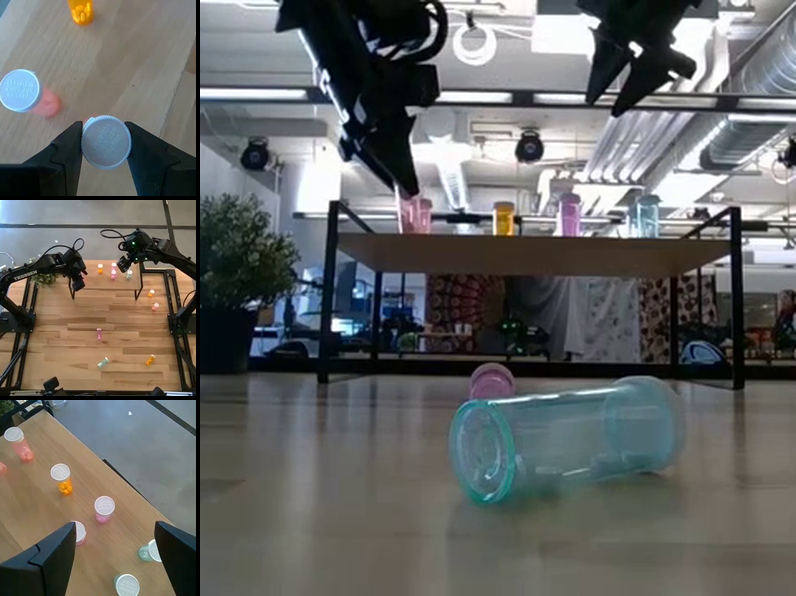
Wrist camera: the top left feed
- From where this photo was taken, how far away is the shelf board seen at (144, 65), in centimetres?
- That's 16.7 cm.
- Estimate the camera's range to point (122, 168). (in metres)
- Estimated at 0.150 m.
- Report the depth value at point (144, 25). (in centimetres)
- Point (144, 25) sits about 17.4 cm away.
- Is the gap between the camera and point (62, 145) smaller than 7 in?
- Yes
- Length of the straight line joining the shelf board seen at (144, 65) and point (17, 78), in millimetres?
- Straight line: 112 mm.
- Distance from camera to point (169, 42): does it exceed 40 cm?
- No
